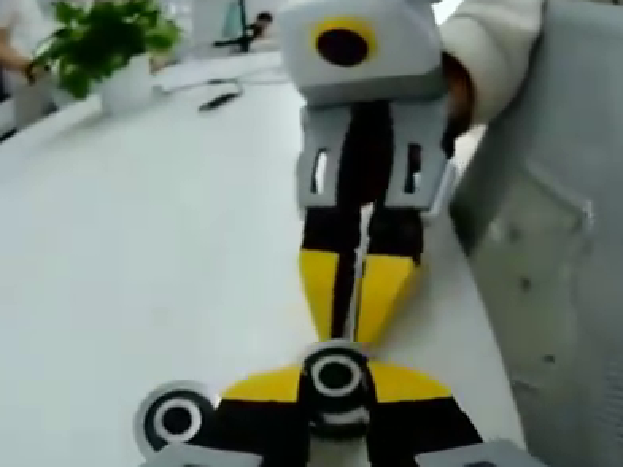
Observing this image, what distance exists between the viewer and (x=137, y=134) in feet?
1.64

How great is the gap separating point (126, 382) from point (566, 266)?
0.25 meters

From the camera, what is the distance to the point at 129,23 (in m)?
0.53

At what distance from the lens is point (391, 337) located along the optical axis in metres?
0.16

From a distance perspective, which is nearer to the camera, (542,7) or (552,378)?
(552,378)

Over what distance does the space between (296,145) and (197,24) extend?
4.66 metres

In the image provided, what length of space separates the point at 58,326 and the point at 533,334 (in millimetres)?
301

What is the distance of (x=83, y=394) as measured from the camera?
0.13 m

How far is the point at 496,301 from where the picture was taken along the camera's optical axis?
21.5cm

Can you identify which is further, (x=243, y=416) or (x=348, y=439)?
(x=348, y=439)

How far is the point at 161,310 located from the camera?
0.597ft

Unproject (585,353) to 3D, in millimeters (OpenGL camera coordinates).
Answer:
(147, -69, -131)

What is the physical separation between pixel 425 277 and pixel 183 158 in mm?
313

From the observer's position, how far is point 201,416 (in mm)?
109

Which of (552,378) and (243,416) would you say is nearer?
(243,416)

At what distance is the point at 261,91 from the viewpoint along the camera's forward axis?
683 millimetres

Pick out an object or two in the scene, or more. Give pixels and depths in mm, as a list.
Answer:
- potted plant (104, 46): 536 mm

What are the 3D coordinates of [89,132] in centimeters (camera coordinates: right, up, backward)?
(-45.9, 19.7, -56.5)
